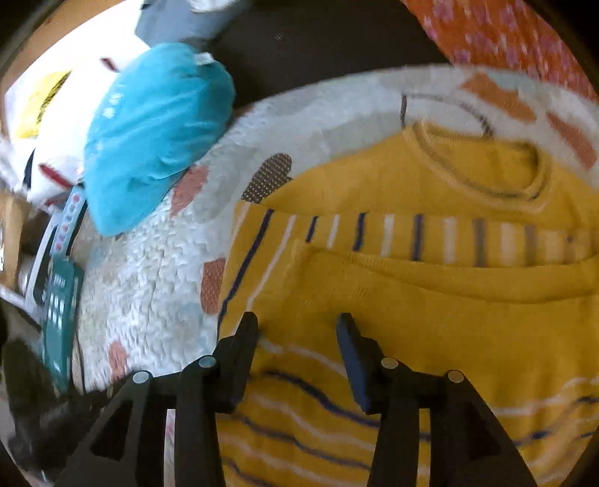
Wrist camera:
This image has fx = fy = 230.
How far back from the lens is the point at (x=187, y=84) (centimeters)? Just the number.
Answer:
22.6
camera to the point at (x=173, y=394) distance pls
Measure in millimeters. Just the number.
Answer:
62
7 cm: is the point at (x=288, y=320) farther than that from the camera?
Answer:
yep
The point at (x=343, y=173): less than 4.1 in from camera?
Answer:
nope
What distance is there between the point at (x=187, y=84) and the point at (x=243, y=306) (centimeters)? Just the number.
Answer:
30.7
